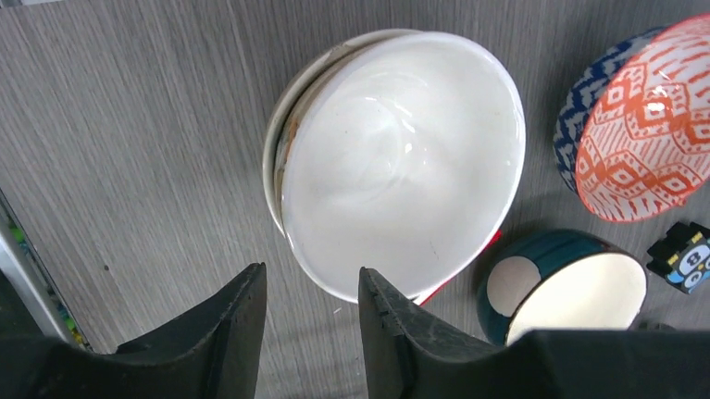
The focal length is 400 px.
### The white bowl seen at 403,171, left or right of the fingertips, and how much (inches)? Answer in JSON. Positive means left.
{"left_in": -2.0}

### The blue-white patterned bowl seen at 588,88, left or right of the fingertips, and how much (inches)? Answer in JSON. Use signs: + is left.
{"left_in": -5.9}

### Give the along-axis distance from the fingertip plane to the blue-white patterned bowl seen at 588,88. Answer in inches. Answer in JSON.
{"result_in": 4.5}

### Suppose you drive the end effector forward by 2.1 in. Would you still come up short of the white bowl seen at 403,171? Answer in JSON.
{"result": true}

